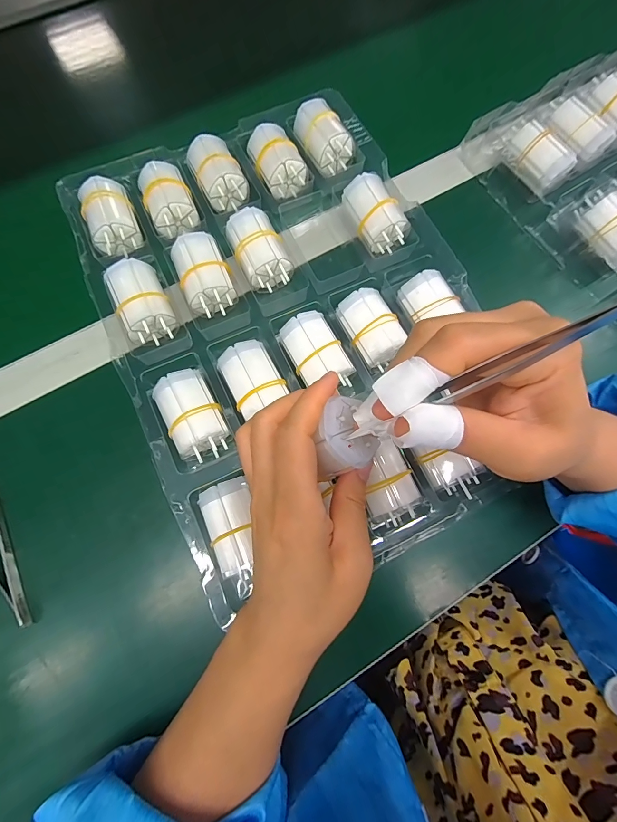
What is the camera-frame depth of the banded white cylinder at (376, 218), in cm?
31.8
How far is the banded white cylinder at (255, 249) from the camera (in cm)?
30.2
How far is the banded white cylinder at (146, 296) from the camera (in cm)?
28.6
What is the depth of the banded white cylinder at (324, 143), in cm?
34.1
